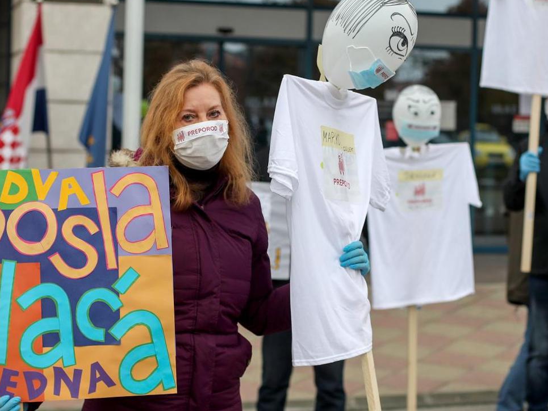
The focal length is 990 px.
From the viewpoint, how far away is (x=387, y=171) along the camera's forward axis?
376 cm

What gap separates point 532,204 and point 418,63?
26.9 ft

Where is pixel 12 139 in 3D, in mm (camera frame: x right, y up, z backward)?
(-2411, 610, -9154)

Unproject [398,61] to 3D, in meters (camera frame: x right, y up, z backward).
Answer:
(0.43, 0.50, -3.41)

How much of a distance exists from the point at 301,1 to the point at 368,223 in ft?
26.2

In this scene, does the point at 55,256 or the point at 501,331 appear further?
the point at 501,331

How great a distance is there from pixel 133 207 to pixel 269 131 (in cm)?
998

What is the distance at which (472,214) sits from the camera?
45.7ft

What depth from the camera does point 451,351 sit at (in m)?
8.41

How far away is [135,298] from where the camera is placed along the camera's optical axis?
2924 millimetres

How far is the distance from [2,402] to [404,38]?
173 centimetres

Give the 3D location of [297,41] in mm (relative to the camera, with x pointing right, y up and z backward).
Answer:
(313, 2146, -12967)

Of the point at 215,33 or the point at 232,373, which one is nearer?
the point at 232,373

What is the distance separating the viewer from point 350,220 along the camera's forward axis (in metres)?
3.42

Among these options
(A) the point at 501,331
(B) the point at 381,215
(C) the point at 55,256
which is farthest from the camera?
(A) the point at 501,331

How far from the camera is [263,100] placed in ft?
42.4

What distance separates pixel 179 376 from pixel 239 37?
10251 millimetres

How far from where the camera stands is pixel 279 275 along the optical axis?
5377 millimetres

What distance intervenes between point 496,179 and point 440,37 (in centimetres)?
218

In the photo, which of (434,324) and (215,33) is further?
(215,33)

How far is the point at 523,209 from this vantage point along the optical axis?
19.8 ft

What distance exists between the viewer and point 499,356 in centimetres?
824

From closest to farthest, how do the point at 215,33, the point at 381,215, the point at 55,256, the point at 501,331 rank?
the point at 55,256, the point at 381,215, the point at 501,331, the point at 215,33
